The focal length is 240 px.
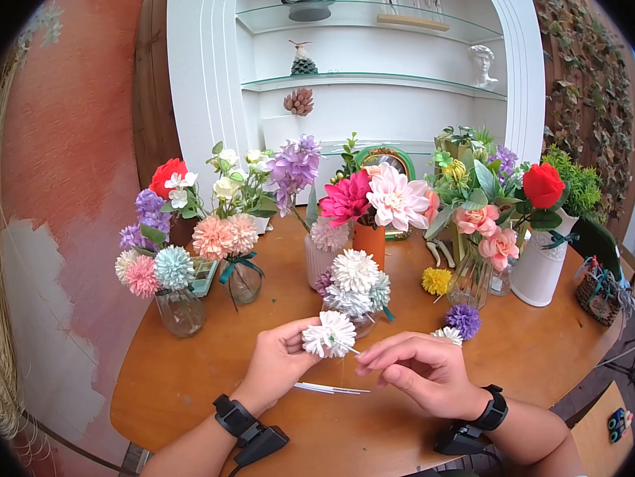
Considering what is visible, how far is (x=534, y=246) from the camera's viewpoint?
345 millimetres

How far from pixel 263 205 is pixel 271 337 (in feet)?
0.680

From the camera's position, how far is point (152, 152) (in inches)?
29.59

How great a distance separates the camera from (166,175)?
284 millimetres

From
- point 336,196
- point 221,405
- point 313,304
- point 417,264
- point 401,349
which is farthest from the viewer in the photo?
point 417,264

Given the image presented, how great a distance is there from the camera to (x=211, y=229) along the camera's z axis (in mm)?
332

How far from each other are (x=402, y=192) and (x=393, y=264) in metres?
0.246

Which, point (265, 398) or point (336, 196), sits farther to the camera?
point (336, 196)

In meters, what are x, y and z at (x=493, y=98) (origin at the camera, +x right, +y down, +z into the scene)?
(0.586, -0.479, 0.557)

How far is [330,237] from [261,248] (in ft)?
1.002

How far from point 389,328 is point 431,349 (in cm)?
21.7

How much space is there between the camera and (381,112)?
641 millimetres

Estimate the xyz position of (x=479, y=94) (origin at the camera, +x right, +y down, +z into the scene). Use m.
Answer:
(0.534, -0.484, 0.570)

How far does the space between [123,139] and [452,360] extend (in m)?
1.038

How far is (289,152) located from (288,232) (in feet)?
1.227

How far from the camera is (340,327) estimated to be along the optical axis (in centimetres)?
28.3

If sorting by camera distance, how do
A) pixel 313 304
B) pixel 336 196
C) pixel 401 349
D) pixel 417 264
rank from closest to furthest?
pixel 401 349 < pixel 336 196 < pixel 313 304 < pixel 417 264

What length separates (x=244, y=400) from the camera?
0.713 feet

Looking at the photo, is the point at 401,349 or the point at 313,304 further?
the point at 313,304

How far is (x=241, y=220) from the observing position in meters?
0.370

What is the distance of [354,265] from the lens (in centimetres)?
31.9

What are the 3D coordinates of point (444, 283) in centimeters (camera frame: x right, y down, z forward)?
(24.1, 8.4, 41.2)
